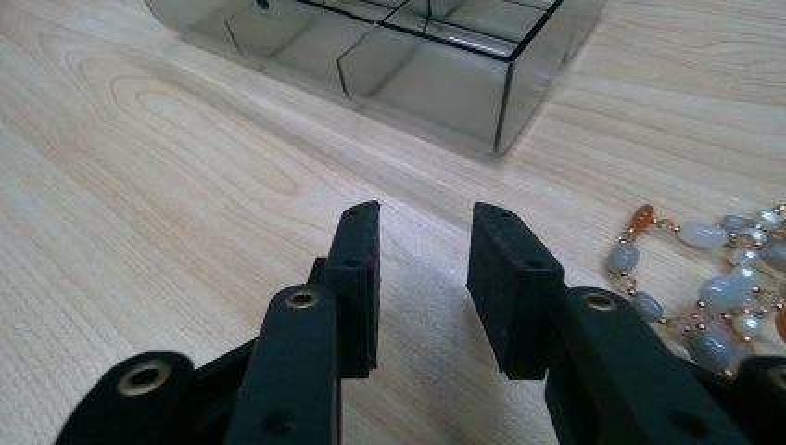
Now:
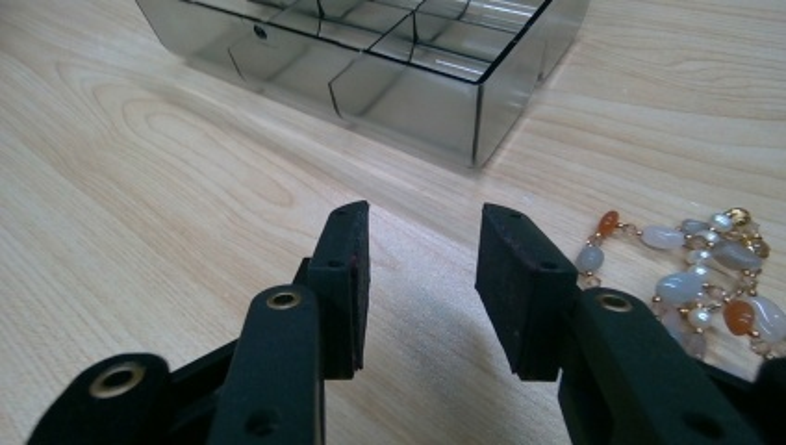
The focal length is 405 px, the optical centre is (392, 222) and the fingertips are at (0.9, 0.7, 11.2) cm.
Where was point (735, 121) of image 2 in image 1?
[776, 109]
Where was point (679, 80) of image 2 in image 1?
[712, 64]
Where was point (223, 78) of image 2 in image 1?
[220, 54]
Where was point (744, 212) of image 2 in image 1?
out of view
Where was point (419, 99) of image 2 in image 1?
[436, 78]
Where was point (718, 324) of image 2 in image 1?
[766, 332]
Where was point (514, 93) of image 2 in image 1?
[539, 75]
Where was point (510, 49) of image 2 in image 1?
[544, 22]
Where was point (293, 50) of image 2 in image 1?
[299, 23]
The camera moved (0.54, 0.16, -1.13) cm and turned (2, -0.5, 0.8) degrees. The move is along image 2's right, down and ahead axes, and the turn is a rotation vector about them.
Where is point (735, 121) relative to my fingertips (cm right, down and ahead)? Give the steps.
In image 1: (776, 109)
Lens distortion: small
Without the rotation = (776, 109) rotated by (-2, 0.5, -0.8) degrees = (778, 118)
Parallax in x = 778 - 735 = 43 px
Pixels from centre = 778 - 392 = 386 px
Depth = (focal length × move right - pixels from centre × move ahead) / parallax = (405 × 0.54 - 386 × (-1.13)) / 43 = (218.7 - (-436.18)) / 43 = 654.88 / 43 = 15.2 cm
Right of the camera = (x - centre x) × depth / focal length = (735 - 392) × 15.2 / 405 = 12.9 cm
Down from the camera = (y - centre y) × depth / focal length = (121 - 222) × 15.2 / 405 = -3.8 cm
Offset = (right, down, depth) - fingertips = (12.9, -3.8, 15.2) - (0.9, 0.7, 11.2) = (12.0, -4.5, 4.0) cm
Between the fingers? no
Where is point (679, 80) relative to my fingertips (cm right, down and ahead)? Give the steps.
In image 1: (712, 64)
Lens distortion: small
Without the rotation = (712, 64) rotated by (-2, 0.5, -0.8) degrees = (711, 75)
Parallax in x = 711 - 679 = 32 px
Pixels from centre = 711 - 392 = 319 px
Depth = (focal length × move right - pixels from centre × move ahead) / parallax = (405 × 0.54 - 319 × (-1.13)) / 32 = (218.7 - (-360.47)) / 32 = 579.17 / 32 = 18.1 cm
Right of the camera ≈ 13.0 cm
Down from the camera ≈ -6.4 cm
Offset = (right, down, depth) - fingertips = (13.0, -6.4, 18.1) - (0.9, 0.7, 11.2) = (12.1, -7.1, 6.9) cm
Between the fingers? no
